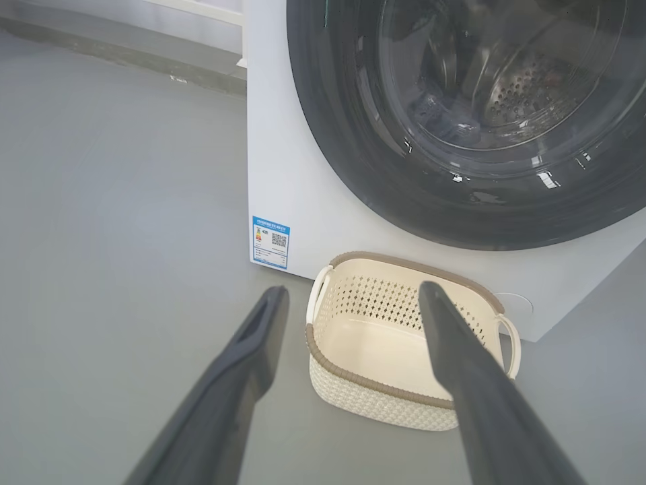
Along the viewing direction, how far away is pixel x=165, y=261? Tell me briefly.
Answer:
The camera is separated from pixel x=165, y=261 by 24.6 inches.
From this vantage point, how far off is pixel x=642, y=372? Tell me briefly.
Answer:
Pixel x=642, y=372 has a depth from the camera of 22.8 inches.
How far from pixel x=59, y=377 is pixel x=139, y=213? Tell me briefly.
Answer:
The direct distance between pixel x=139, y=213 and pixel x=59, y=377 works out to 13.2 inches.
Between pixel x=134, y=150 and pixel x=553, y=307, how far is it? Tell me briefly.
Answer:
Straight-line distance, pixel x=553, y=307 to pixel x=134, y=150: 38.4 inches.
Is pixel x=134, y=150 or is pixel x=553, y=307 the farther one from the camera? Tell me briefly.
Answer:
Between pixel x=134, y=150 and pixel x=553, y=307, the object deeper in the scene is pixel x=134, y=150.
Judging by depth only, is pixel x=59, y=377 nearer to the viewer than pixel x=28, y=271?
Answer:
Yep.
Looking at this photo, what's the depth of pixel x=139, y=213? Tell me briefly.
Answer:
Relative to the camera, pixel x=139, y=213 sits at a depth of 27.7 inches.
